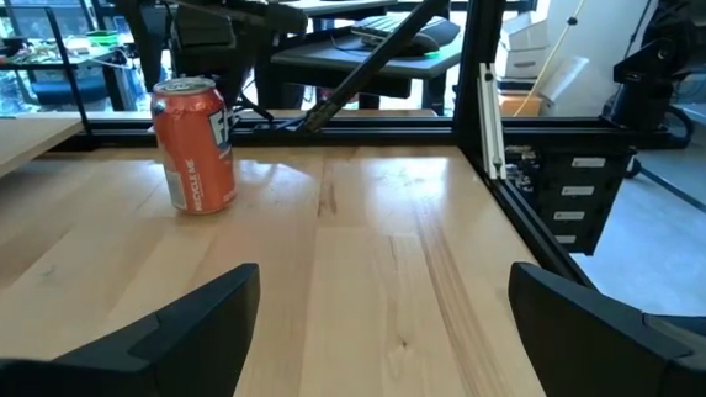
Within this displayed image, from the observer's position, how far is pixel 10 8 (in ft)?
7.23

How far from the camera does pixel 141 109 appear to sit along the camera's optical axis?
2.11m

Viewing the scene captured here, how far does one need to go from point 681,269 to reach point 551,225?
1486 millimetres

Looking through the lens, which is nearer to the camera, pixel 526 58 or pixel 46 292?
pixel 46 292

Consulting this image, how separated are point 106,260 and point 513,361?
0.33 m

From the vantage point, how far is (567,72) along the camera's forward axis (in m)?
3.02

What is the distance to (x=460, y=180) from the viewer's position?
1.559 ft

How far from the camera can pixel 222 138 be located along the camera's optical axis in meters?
0.37

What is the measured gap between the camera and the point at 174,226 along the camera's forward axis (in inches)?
14.89

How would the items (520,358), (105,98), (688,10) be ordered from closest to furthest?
(520,358) < (688,10) < (105,98)

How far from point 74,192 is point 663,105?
753 mm

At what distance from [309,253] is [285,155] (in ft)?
0.73

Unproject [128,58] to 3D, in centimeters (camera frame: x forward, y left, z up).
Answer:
(192.1, 109.7, 68.4)

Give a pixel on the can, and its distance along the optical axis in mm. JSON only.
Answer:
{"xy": [194, 144], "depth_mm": 354}

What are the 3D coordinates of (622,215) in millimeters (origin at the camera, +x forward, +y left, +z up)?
(2044, -1366, -85)

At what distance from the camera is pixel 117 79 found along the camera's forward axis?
193.6 cm

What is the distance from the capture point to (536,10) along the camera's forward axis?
2.89 m

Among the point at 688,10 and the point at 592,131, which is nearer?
the point at 688,10
